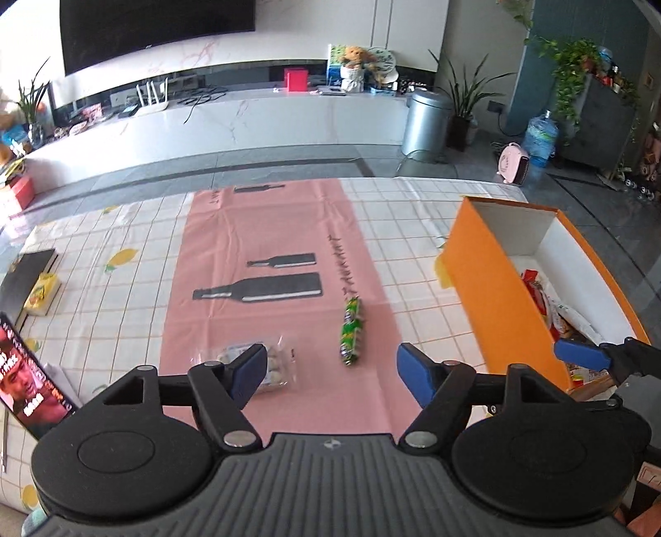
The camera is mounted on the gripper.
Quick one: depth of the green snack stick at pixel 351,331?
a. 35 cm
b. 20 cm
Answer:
a.
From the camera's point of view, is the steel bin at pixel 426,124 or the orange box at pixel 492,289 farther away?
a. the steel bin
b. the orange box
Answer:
a.
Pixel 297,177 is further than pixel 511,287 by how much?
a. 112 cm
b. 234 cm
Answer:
a.
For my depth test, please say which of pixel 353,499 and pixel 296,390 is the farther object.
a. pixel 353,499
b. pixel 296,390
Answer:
b.
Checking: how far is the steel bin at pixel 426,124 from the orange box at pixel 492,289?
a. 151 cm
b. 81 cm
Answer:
a.
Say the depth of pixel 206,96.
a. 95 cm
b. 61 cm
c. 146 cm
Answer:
c.
